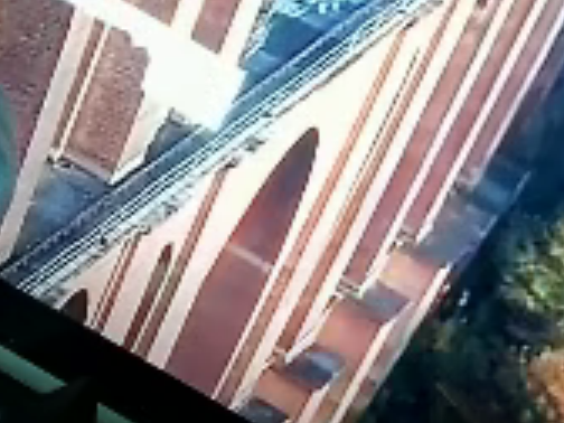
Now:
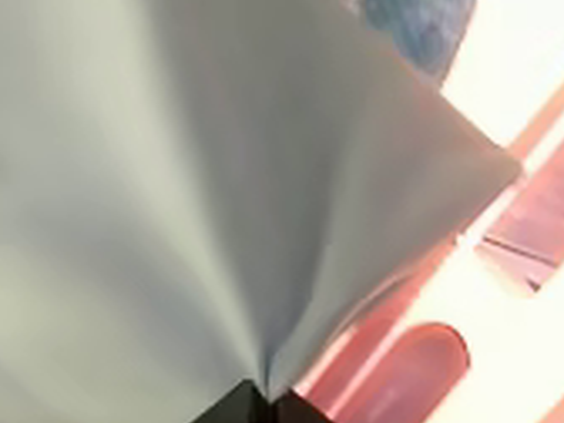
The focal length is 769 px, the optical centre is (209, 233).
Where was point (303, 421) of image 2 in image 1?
on the gripper
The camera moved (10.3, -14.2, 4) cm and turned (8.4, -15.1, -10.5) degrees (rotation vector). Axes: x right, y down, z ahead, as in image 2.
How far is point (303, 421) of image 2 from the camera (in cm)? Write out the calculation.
Match in image 1: it moves with the camera, so can't triangulate
Depth ≈ 13.9 cm
